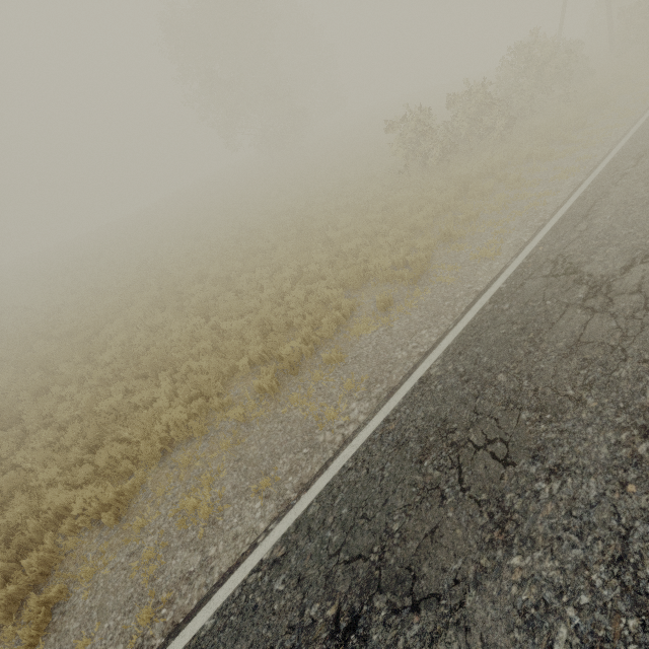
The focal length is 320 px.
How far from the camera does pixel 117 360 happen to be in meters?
10.5

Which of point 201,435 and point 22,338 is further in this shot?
point 22,338

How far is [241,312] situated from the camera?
10117 millimetres

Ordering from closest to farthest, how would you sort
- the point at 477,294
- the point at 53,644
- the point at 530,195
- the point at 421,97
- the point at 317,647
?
the point at 317,647 < the point at 53,644 < the point at 477,294 < the point at 530,195 < the point at 421,97

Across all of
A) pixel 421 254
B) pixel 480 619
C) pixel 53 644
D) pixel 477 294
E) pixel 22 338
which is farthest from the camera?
pixel 22 338

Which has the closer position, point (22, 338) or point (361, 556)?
point (361, 556)

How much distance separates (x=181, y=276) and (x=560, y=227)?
14.3m

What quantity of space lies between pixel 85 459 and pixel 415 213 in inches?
445

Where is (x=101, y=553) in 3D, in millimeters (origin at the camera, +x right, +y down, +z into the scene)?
(-3580, 3678, 5219)

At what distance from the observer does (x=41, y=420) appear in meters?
8.88

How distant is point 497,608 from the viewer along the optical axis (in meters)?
3.07

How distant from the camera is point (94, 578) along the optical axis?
16.1ft

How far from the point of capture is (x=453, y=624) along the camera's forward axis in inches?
122

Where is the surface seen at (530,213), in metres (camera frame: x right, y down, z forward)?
(5.85, -3.15, 9.20)

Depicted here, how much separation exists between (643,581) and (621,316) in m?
3.82

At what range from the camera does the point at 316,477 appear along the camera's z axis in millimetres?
4898

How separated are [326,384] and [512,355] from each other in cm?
336

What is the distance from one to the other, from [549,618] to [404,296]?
20.1ft

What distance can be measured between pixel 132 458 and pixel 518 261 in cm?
934

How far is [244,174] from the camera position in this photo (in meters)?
34.8

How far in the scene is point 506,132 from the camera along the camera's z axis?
15852 mm

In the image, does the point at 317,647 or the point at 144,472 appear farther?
the point at 144,472

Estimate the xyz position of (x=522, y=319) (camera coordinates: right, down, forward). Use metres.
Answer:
(3.59, -0.08, 5.88)
